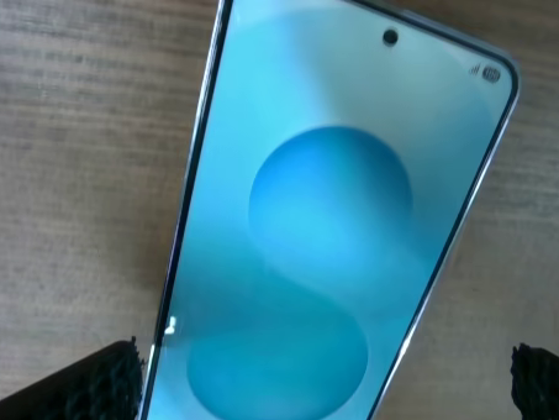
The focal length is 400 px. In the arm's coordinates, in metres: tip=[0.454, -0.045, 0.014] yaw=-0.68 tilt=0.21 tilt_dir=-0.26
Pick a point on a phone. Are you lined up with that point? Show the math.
Phone: at (357, 99)
Spot straight below the gripper: (319, 320)
Offset right in the picture: about 0.008 m
Offset up in the picture: about 0.060 m
Picture right, in the arm's axes = (cos(yaw), sin(yaw)) = (cos(-0.68), sin(-0.68)) = (0.778, -0.629)
Picture up, in the arm's axes = (-sin(yaw), cos(yaw)) = (0.629, 0.778)
Move = offset right * picture right + offset up * picture up = 0.008 * (0.778, -0.629) + 0.060 * (0.629, 0.778) = (0.044, 0.042) m
Target = tip + move = (0.454, -0.045) + (0.044, 0.042) = (0.498, -0.003) m
Length of the move = sqrt(0.044^2 + 0.042^2) = 0.061 m
Lined up (within 0.02 m)? 0.061 >= 0.02, so no
